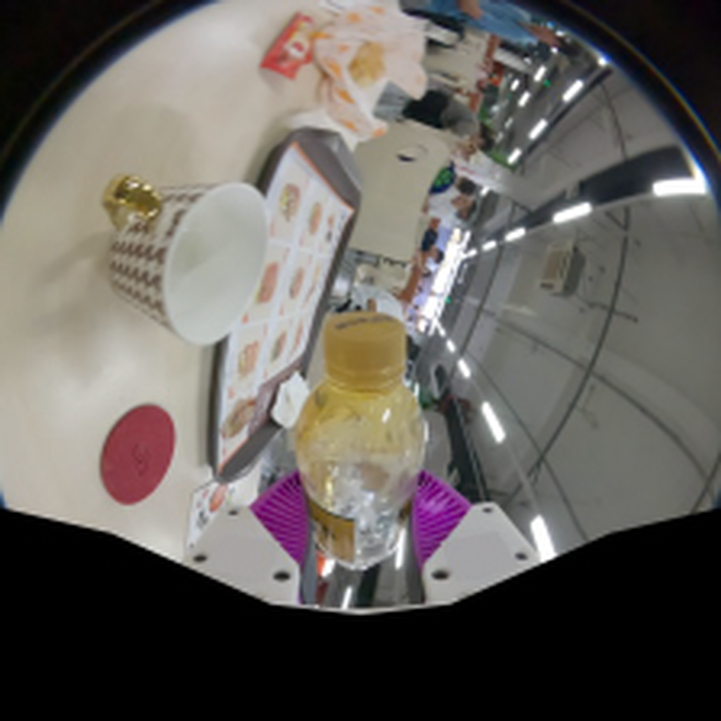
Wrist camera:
Q1. How much is the distance from the surface at (262, 168) to the round red coaster @ (136, 455)? Give it in m. Use a full sentence.
A1. The estimated distance from the round red coaster @ (136, 455) to the surface at (262, 168) is 0.246 meters.

Q2. How much is the distance from the surface at (413, 214) to the menu card @ (300, 201)? Give it in m. Use a full sentence.
A2. The estimated distance from the menu card @ (300, 201) to the surface at (413, 214) is 0.408 meters.

Q3. How much is the distance from the surface at (278, 223) to the white paper cup @ (214, 252)? Give it in m. Use a full sentence.
A3. The estimated distance from the white paper cup @ (214, 252) to the surface at (278, 223) is 0.146 meters.

Q4. How much is the distance from the surface at (300, 288) to the surface at (555, 271)? Give it in m. Use a full sentence.
A4. The estimated distance from the surface at (555, 271) to the surface at (300, 288) is 4.726 meters.

Q5. How much is the distance from the surface at (262, 191) to the surface at (439, 420)? Give it in m. Use a full sentence.
A5. The estimated distance from the surface at (439, 420) to the surface at (262, 191) is 7.843 meters.

Q6. From the camera's viewpoint, is the surface at (413, 214) closer in than the white paper cup @ (214, 252)?
A6. no

Q7. Report the depth value at the menu card @ (300, 201). Give it in m. Use a full sentence.
A7. In this image, the depth of the menu card @ (300, 201) is roughly 0.262 meters.

